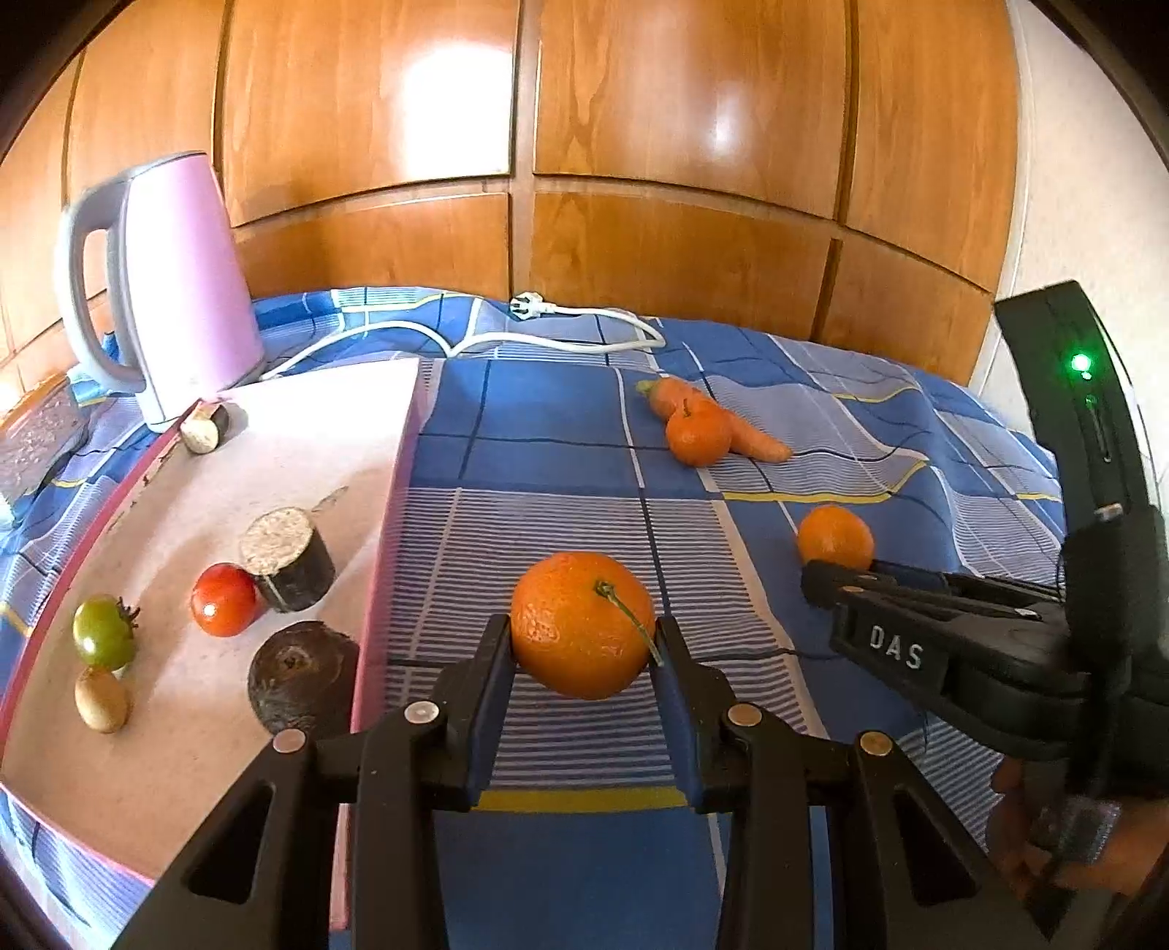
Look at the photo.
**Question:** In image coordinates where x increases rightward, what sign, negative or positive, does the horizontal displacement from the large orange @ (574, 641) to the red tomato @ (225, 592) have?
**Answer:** Negative

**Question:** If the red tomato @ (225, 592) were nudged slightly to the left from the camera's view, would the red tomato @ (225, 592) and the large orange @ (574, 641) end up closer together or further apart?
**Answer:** Further apart

